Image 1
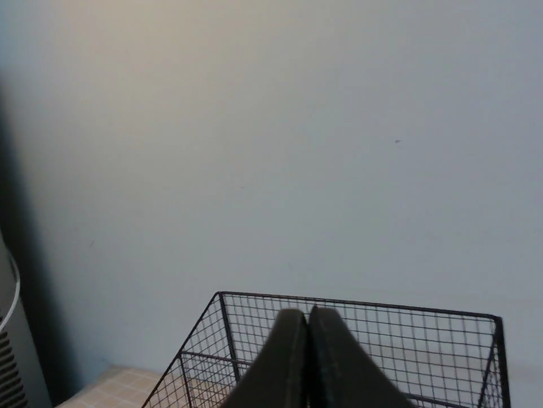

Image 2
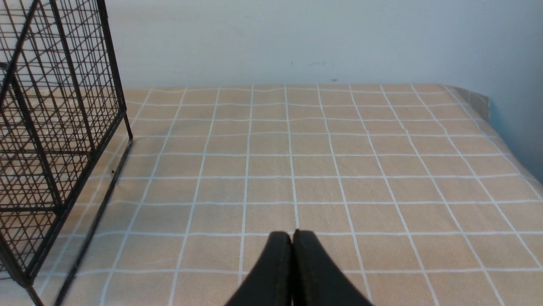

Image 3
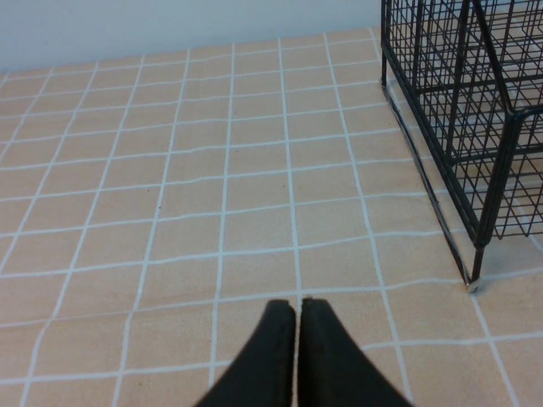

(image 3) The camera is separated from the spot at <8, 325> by twelve inches.
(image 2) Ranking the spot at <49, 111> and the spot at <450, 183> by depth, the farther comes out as the spot at <49, 111>.
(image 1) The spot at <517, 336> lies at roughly twenty-four inches from the camera.
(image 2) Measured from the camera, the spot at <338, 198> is fifteen inches away.
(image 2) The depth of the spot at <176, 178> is sixteen inches.
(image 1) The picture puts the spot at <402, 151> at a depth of twenty-five inches.
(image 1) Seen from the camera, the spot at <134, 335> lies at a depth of forty-two inches.
